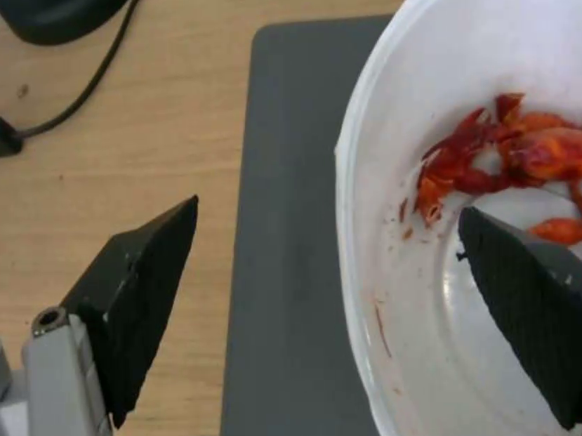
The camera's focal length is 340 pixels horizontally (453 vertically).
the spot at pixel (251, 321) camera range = 8.5in.
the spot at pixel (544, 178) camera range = 8.0in.
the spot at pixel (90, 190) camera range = 10.5in.
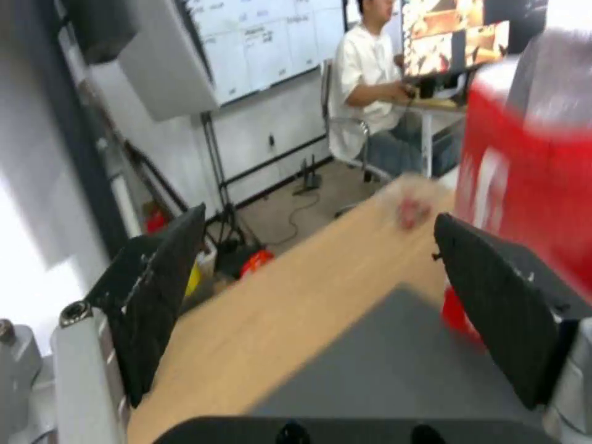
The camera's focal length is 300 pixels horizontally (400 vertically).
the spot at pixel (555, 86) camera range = 9.8in.
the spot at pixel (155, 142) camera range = 105.6in.
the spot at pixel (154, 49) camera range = 56.3in.
